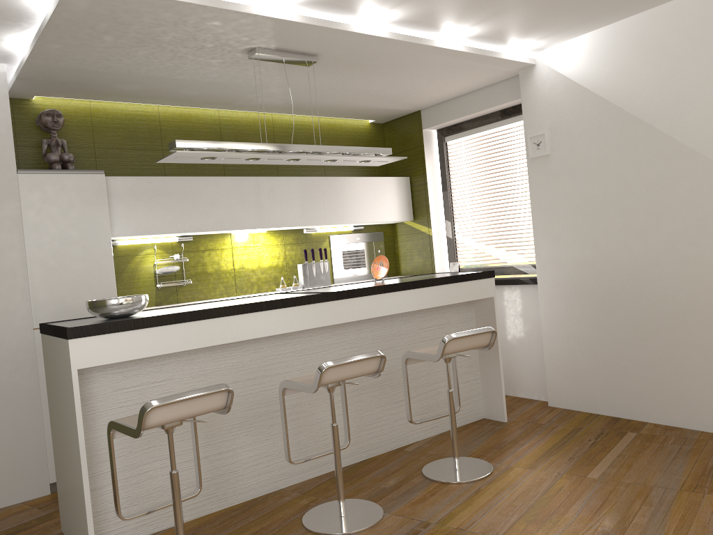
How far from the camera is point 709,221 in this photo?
3837 millimetres

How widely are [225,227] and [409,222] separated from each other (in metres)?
2.04

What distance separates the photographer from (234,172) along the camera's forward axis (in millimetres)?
5344

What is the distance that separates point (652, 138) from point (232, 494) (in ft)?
11.3

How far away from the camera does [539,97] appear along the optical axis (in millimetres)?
4731

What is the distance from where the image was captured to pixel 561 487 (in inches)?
130

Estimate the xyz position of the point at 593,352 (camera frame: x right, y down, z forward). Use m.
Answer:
(1.75, 0.62, 4.56)

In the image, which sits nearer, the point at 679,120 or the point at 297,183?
the point at 679,120

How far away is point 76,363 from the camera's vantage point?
283cm

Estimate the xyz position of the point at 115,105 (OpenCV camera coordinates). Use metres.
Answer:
(-1.85, -1.25, 4.76)

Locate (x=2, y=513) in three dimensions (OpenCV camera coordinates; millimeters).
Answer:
(-2126, 1473, 3707)

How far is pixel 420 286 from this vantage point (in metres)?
4.13

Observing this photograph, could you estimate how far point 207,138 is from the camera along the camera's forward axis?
5.20 m

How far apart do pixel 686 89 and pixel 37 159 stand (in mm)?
4401

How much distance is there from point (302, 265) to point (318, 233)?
447 mm

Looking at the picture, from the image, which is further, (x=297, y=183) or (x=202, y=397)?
(x=297, y=183)

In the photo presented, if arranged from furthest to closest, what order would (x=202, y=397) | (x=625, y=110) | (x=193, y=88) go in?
(x=193, y=88), (x=625, y=110), (x=202, y=397)

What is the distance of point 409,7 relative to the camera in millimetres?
3609

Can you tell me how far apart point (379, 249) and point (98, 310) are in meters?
3.50

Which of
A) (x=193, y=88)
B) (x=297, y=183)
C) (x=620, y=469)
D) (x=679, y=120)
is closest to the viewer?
(x=620, y=469)

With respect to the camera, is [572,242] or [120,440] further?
[572,242]

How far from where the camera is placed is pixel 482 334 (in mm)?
3552

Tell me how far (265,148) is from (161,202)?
1237mm
